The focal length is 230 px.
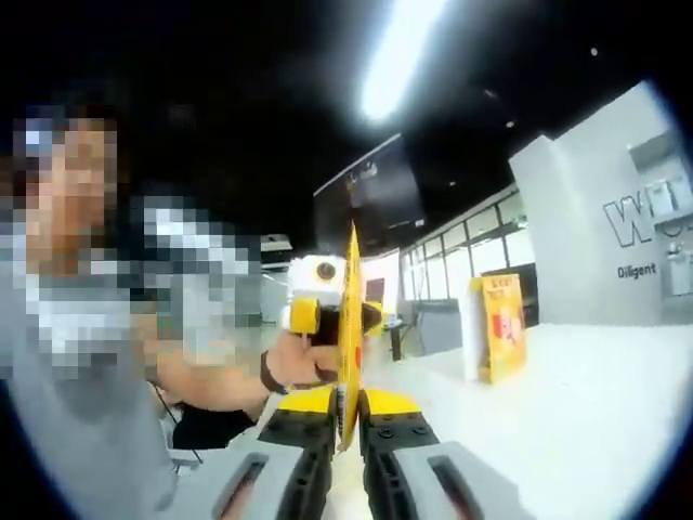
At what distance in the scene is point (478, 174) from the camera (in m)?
2.822

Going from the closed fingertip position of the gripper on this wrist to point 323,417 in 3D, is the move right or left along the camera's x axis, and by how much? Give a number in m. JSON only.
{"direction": "left", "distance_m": 0.021}

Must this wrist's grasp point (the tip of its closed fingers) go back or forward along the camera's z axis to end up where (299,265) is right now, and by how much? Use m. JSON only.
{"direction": "forward", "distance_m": 0.140}

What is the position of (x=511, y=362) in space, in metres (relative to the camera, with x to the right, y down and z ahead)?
(0.389, 0.196, 0.419)

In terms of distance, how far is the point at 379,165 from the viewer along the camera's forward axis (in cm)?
74.6

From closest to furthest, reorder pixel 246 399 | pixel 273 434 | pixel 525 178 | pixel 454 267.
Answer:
pixel 273 434 < pixel 246 399 < pixel 525 178 < pixel 454 267

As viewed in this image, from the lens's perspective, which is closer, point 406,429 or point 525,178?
point 406,429

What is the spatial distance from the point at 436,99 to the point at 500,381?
2380 millimetres

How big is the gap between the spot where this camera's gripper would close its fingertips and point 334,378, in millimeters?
142

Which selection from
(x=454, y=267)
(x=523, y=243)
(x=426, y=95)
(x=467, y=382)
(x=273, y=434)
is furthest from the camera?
(x=454, y=267)

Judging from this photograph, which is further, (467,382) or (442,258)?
(442,258)

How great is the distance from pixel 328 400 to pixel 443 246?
216.00 inches

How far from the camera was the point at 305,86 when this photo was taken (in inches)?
55.11

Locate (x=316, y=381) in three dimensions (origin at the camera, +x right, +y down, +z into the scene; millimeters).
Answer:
(-39, 124, 258)

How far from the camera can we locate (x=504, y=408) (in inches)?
11.39

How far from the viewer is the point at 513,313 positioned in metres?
0.447

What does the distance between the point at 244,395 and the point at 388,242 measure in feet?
2.167

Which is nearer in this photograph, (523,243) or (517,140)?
(517,140)

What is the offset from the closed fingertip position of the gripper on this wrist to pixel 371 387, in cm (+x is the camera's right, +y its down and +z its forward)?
(4.6, 20.6, 38.7)

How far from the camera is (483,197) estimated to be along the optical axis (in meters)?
3.453

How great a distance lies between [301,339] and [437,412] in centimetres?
29.1

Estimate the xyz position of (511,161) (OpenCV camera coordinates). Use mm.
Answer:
(2163, -1573, 2158)

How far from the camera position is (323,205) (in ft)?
3.434

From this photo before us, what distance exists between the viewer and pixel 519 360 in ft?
1.413

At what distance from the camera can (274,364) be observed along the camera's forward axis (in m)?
0.275

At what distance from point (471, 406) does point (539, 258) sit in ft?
8.847

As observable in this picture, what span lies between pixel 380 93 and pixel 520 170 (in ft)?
6.773
